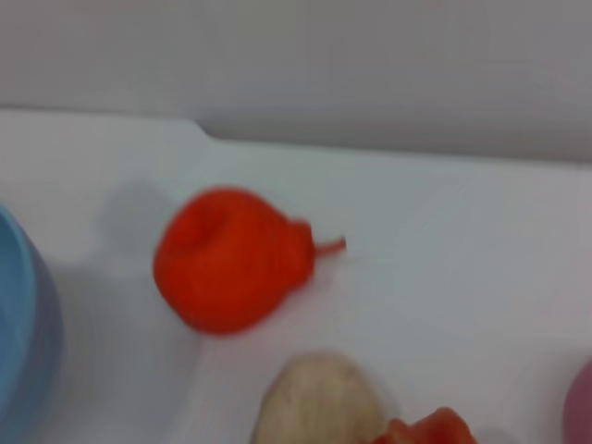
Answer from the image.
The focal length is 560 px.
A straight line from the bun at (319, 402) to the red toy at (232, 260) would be 8.9 centimeters long.
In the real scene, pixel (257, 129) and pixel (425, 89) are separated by 15.6 centimeters, point to point.
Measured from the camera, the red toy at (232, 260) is 28.5 centimeters away.
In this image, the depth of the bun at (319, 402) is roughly 22.9 centimeters.
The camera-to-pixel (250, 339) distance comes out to 31.4 centimeters.
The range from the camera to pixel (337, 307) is 31.1 centimeters.
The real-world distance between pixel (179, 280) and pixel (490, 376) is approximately 15.8 centimeters.
